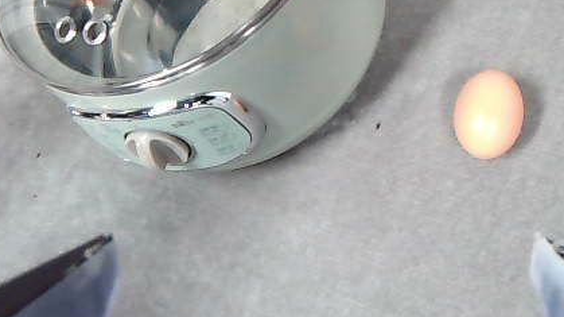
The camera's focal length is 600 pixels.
Operator: Can you confirm whether the egg is wider than 0.06 m?
a. Yes
b. No
Robot: b. No
Operator: With the wrist camera held in place, toward which side should the egg be moved to centre it horizontally in the image?
a. left
b. right
Robot: a. left
Operator: Which horizontal direction in the frame leads the pot @ (201, 27) to the egg?
a. left
b. right
Robot: b. right
Operator: in the frame, does the egg sit left or right of the lid?
a. left
b. right
Robot: b. right
Operator: Picture-wise, does getting the egg to the lid require moving it down or up?
a. up
b. down
Robot: a. up
Operator: If you start at the egg and move toward the pot @ (201, 27) in the picture, do you go down or up?
a. up
b. down
Robot: a. up
